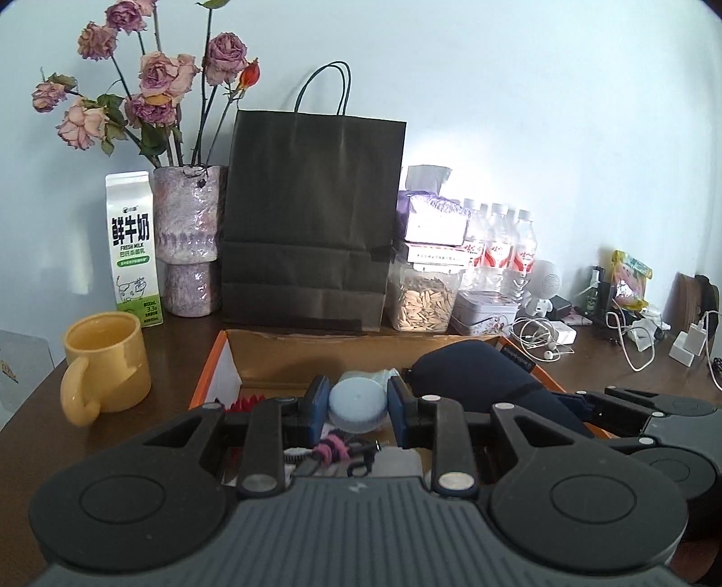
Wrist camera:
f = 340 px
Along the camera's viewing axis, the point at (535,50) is 502 millimeters out.
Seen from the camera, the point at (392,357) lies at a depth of 377 millimeters.
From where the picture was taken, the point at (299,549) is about 42 millimeters away.
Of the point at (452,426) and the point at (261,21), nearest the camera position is the point at (452,426).
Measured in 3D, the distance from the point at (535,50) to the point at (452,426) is 796 millimeters.
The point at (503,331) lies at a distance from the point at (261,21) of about 717 millimeters.
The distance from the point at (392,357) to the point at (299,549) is 339 millimeters.
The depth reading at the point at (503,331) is 561 millimeters.
